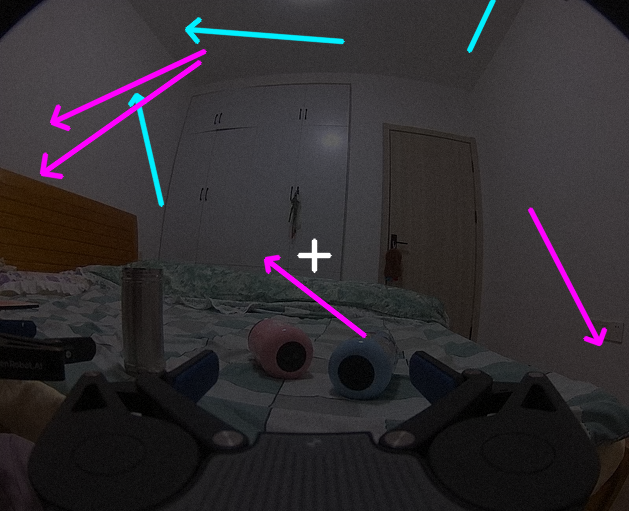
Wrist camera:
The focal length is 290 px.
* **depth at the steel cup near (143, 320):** 1.1ft
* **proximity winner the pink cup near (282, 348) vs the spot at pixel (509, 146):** the pink cup near (282, 348)
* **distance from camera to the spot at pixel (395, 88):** 7.6ft
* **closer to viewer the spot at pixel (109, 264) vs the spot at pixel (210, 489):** the spot at pixel (210, 489)
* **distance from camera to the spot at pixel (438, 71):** 6.9ft
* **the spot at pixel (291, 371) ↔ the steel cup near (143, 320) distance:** 0.7ft
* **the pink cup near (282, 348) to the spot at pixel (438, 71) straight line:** 9.9ft
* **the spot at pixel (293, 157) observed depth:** 7.8ft
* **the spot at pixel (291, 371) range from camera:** 1.3ft
